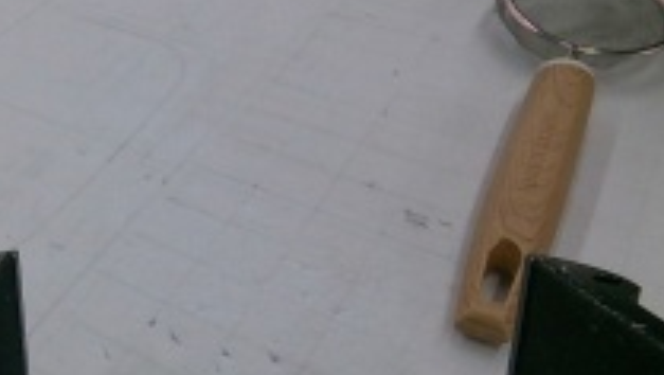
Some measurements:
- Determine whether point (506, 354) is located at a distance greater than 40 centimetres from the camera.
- No.
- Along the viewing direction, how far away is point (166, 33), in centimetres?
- Roughly 33 centimetres.
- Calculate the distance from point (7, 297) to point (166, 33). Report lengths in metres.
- Roughly 0.25 metres.
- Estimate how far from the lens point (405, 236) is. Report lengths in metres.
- Roughly 0.24 metres.
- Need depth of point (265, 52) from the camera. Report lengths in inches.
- Roughly 12 inches.
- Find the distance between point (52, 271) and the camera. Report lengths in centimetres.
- Roughly 22 centimetres.
